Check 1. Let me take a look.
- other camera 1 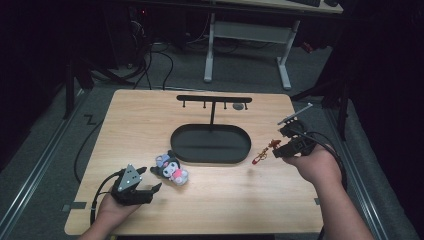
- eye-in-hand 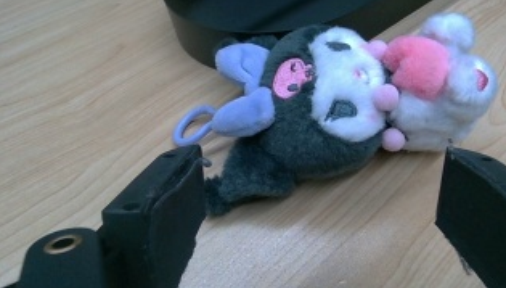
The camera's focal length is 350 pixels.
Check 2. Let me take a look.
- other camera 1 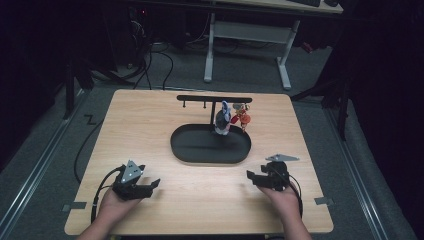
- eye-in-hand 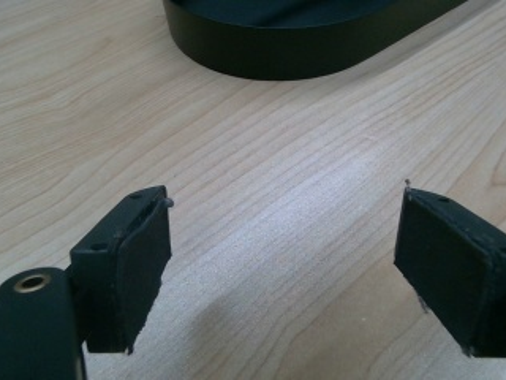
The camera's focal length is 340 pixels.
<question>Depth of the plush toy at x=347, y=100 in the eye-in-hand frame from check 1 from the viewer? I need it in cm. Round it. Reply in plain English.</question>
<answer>The camera is 14 cm from the plush toy at x=347, y=100 in the eye-in-hand frame from check 1.</answer>
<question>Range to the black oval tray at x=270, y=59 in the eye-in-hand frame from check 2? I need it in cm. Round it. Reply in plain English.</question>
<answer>18 cm from the camera.</answer>
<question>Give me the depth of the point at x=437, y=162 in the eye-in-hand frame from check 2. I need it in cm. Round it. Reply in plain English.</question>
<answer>Around 15 cm.</answer>
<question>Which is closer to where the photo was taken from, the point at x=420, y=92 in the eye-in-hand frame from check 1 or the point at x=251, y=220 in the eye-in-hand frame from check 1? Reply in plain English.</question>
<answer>The point at x=420, y=92 in the eye-in-hand frame from check 1, I think.</answer>
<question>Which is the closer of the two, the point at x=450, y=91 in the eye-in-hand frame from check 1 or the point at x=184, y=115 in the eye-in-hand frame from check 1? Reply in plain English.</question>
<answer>The nearer one is the point at x=450, y=91 in the eye-in-hand frame from check 1.</answer>
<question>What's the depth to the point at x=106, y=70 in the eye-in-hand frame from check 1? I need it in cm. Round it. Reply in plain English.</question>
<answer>Somewhere near 25 cm.</answer>
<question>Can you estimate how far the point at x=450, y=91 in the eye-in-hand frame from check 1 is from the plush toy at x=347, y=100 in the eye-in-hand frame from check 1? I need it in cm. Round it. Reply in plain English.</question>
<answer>Somewhere around 4 cm.</answer>
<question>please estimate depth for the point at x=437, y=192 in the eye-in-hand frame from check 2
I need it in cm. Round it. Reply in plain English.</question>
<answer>Depth: 14 cm.</answer>
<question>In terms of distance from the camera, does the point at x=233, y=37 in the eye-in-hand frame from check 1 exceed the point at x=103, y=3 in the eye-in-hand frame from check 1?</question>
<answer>No</answer>
